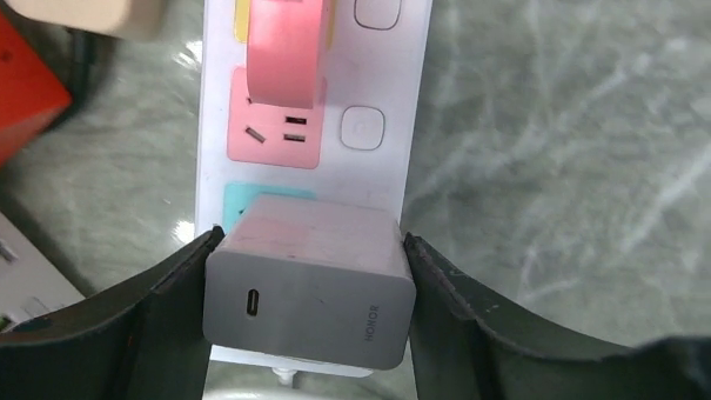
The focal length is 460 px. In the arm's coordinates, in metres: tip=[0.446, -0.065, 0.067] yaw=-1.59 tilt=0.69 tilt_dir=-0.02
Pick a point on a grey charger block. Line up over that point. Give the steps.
Grey charger block: pixel (307, 286)
Spot straight below the gripper: (314, 243)
Offset right in the picture ~ 0.000 m
Offset up in the picture ~ 0.000 m
Picture right, in the arm's axes = (cos(yaw), sin(yaw)) = (cos(-1.59), sin(-1.59)) = (-0.019, -1.000)
Picture up, in the arm's axes = (-sin(yaw), cos(yaw)) = (1.000, -0.019)
Move = offset right * picture right + offset up * picture up = 0.000 * (-0.019, -1.000) + 0.000 * (1.000, -0.019) = (0.000, 0.000) m
New position = tip + move = (0.446, -0.065) + (0.000, 0.000) = (0.446, -0.065) m
Length of the move = sqrt(0.000**2 + 0.000**2) = 0.000 m
Lined up before moving (within 0.02 m)? 0.000 < 0.02, so yes
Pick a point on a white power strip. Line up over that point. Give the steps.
White power strip: pixel (401, 80)
Spot straight below the gripper: (314, 243)
Offset right in the picture ~ 0.029 m
Offset up in the picture ~ 0.052 m
Picture right, in the arm's axes = (cos(yaw), sin(yaw)) = (cos(-1.59), sin(-1.59)) = (-0.019, -1.000)
Picture up, in the arm's axes = (-sin(yaw), cos(yaw)) = (1.000, -0.019)
Move = offset right * picture right + offset up * picture up = 0.029 * (-0.019, -1.000) + 0.052 * (1.000, -0.019) = (0.051, -0.030) m
New position = tip + move = (0.446, -0.065) + (0.051, -0.030) = (0.497, -0.095) m
Length of the move = sqrt(0.051**2 + (-0.030)**2) = 0.059 m
Lined up before moving (within 0.02 m)? 0.059 >= 0.02, so no
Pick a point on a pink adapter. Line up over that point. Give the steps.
Pink adapter: pixel (292, 10)
Spot straight below the gripper: (314, 243)
Offset right in the picture ~ -0.005 m
Offset up in the picture ~ 0.068 m
Picture right, in the arm's axes = (cos(yaw), sin(yaw)) = (cos(-1.59), sin(-1.59)) = (-0.019, -1.000)
Picture up, in the arm's axes = (-sin(yaw), cos(yaw)) = (1.000, -0.019)
Move = offset right * picture right + offset up * picture up = -0.005 * (-0.019, -1.000) + 0.068 * (1.000, -0.019) = (0.068, 0.004) m
New position = tip + move = (0.446, -0.065) + (0.068, 0.004) = (0.514, -0.061) m
Length of the move = sqrt(0.068**2 + 0.004**2) = 0.068 m
Lined up before moving (within 0.02 m)? 0.068 >= 0.02, so no
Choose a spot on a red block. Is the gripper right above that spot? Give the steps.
Red block: pixel (0, 80)
Spot straight below the gripper: (314, 243)
Offset right in the picture ~ -0.108 m
Offset up in the picture ~ 0.051 m
Picture right, in the arm's axes = (cos(yaw), sin(yaw)) = (cos(-1.59), sin(-1.59)) = (-0.019, -1.000)
Picture up, in the arm's axes = (-sin(yaw), cos(yaw)) = (1.000, -0.019)
Move = offset right * picture right + offset up * picture up = -0.108 * (-0.019, -1.000) + 0.051 * (1.000, -0.019) = (0.053, 0.107) m
New position = tip + move = (0.446, -0.065) + (0.053, 0.107) = (0.499, 0.042) m
Length of the move = sqrt(0.053**2 + 0.107**2) = 0.119 m
Lined up (within 0.02 m)? 0.119 >= 0.02, so no
